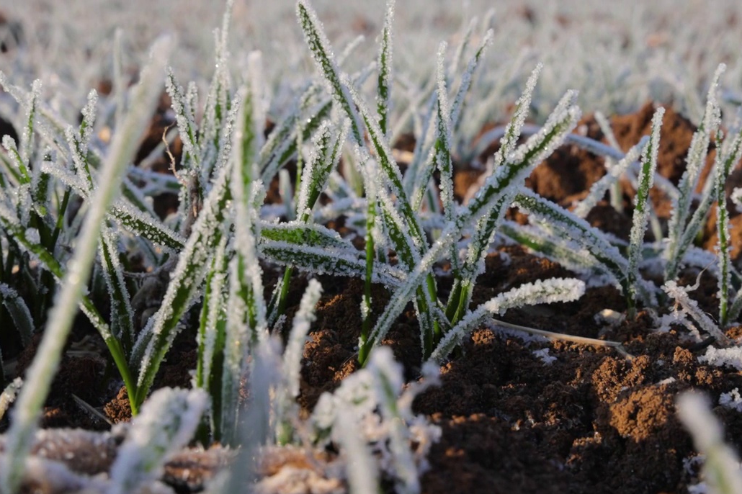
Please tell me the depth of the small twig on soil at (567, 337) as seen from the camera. 28.6 centimeters
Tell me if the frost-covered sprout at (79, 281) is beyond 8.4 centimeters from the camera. yes
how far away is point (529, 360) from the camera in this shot 27.4 centimeters
